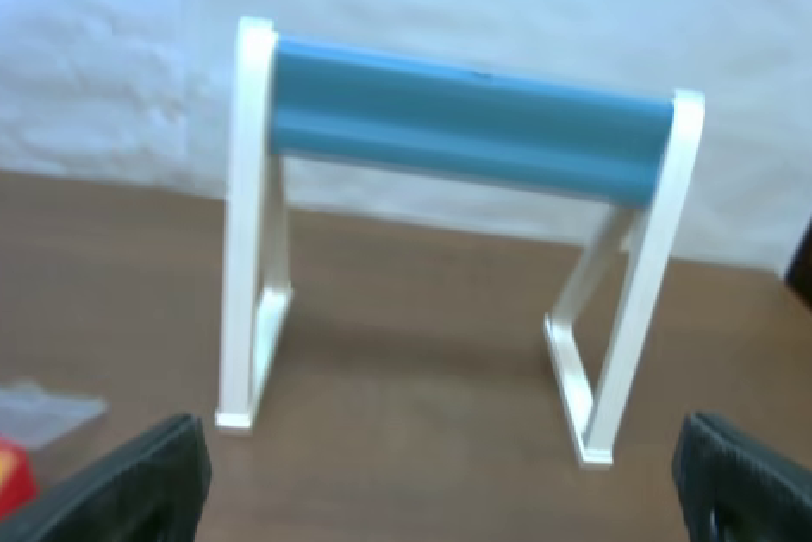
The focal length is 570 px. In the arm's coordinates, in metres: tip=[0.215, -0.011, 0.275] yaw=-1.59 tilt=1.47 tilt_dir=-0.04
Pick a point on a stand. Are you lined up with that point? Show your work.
Stand: pixel (461, 114)
Where the gripper would land if lowered vertically: below the image
Gap right in the image ≈ 0.016 m
Gap up in the image ≈ 0.280 m
Image right, in the arm's axes = (cos(yaw), sin(yaw)) = (cos(-1.59), sin(-1.59)) = (-0.019, -1.000)
Image up, in the arm's axes = (-sin(yaw), cos(yaw)) = (1.000, -0.019)
Move = gap right × image right + gap up × image up = 0.016 × (-0.019, -1.000) + 0.280 × (1.000, -0.019) = (0.280, -0.021) m
Target = tip + move = (0.215, -0.011) + (0.280, -0.021) = (0.495, -0.032) m
Distance to move = √(0.280² + (-0.021)²) = 0.281 m
Lined up (within 0.02 m)? 0.281 ≥ 0.02, so no
